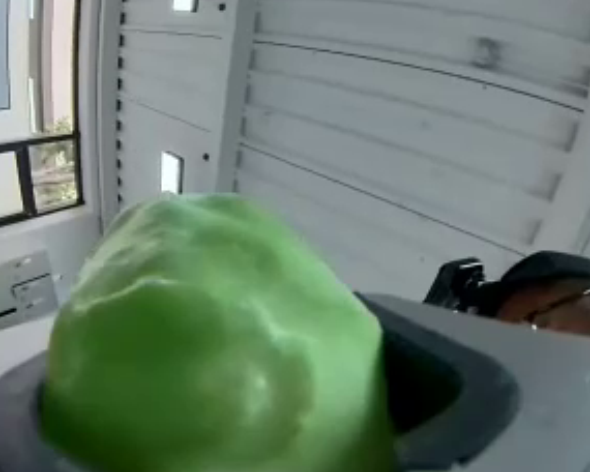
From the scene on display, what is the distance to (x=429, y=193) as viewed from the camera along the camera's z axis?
5.303 feet

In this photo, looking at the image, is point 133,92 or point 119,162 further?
point 119,162

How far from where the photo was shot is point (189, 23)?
195.3 centimetres

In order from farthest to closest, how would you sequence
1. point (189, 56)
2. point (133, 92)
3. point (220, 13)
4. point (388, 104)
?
point (133, 92) → point (189, 56) → point (220, 13) → point (388, 104)

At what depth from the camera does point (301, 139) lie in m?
1.87

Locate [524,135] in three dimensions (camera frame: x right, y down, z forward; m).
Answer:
(1.074, -0.394, 1.267)

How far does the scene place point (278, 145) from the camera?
78.02 inches

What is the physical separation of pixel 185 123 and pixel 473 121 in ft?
6.84

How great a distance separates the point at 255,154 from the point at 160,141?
1.17m

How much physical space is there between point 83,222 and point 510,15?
4.41 meters

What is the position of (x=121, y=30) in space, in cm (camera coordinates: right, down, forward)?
(-177.6, -207.4, 241.8)

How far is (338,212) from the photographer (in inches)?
76.42

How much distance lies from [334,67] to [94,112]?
9.033 ft

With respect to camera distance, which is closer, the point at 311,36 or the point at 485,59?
the point at 485,59

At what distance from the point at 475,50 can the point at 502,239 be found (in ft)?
3.02

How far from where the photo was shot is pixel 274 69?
1763 mm

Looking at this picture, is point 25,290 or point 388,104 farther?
point 25,290

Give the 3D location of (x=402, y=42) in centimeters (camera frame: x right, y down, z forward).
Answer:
(57.7, -92.7, 135.1)

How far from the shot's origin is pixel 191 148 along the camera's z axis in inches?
96.05

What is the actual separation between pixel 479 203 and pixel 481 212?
44 millimetres

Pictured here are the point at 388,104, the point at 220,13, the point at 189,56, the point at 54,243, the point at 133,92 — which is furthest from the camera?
the point at 54,243

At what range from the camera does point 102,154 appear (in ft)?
9.98

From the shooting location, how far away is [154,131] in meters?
2.65
